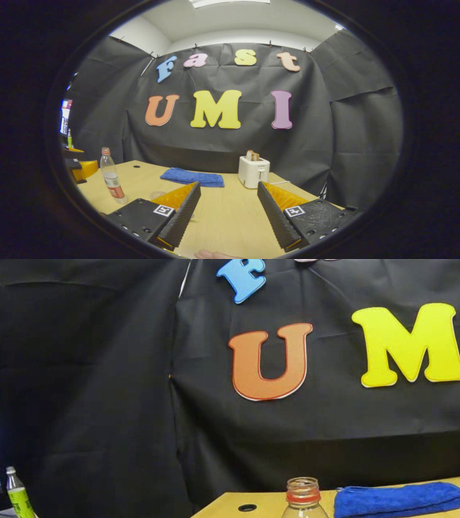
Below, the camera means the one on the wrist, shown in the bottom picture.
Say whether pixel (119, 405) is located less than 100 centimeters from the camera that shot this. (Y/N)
Y
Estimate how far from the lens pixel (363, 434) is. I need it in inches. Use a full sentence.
The camera is separated from pixel (363, 434) by 23.5 inches.
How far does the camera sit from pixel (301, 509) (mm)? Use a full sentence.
Seen from the camera, pixel (301, 509) lies at a depth of 164 millimeters.
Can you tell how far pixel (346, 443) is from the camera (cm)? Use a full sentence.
From the lens, pixel (346, 443) is about 62.0 centimeters away.
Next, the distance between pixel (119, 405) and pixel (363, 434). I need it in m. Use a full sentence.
In the real scene, pixel (119, 405) and pixel (363, 434) are separated by 0.776 meters, point to point.
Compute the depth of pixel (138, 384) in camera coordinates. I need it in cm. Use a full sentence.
The distance between the lens and pixel (138, 384) is 85.5 centimeters.
